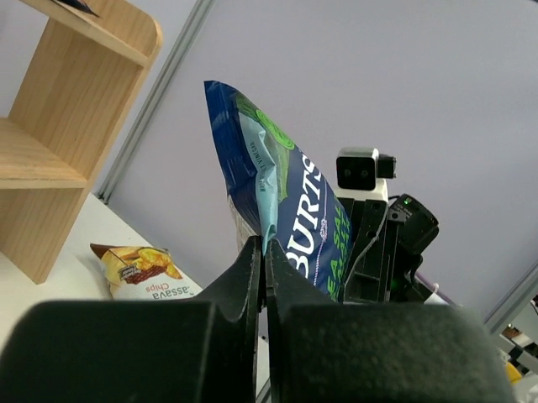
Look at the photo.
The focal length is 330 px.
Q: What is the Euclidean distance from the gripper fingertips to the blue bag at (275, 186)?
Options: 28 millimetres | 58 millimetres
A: 28 millimetres
